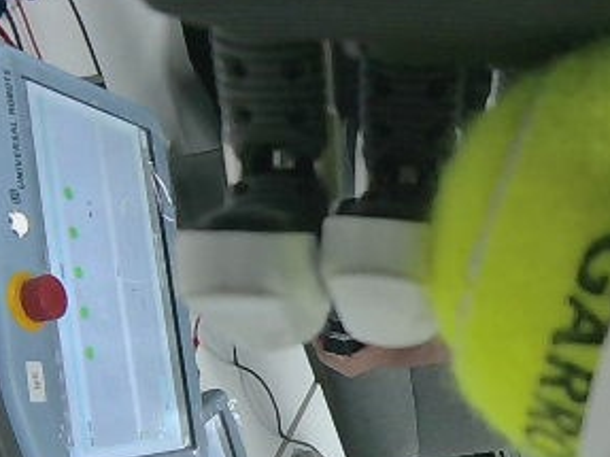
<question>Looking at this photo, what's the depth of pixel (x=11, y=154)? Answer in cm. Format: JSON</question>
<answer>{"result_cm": 64.0}</answer>
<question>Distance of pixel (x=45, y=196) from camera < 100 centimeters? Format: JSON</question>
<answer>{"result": true}</answer>
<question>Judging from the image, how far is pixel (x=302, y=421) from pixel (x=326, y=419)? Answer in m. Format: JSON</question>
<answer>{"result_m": 0.080}</answer>
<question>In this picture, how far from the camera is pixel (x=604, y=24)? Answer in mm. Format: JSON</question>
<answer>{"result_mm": 99}</answer>
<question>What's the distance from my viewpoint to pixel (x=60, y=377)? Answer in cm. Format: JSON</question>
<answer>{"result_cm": 62.6}</answer>
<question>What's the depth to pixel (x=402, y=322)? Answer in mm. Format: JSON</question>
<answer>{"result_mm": 142}</answer>
